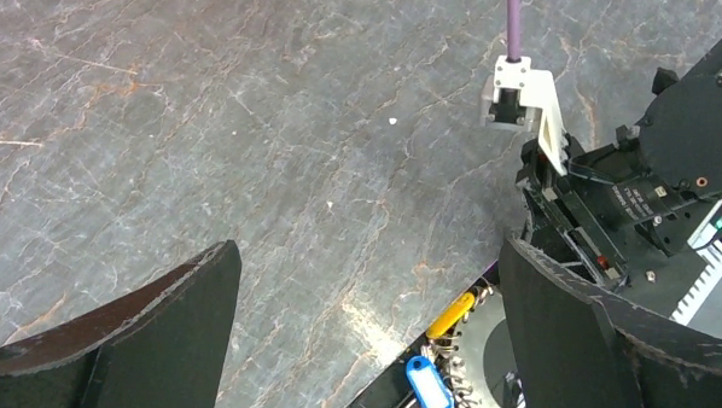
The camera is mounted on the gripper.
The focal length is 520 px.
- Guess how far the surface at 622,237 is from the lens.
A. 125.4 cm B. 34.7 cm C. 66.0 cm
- B
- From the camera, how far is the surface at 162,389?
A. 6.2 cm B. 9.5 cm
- B
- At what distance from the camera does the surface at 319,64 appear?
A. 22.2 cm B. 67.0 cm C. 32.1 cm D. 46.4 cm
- D
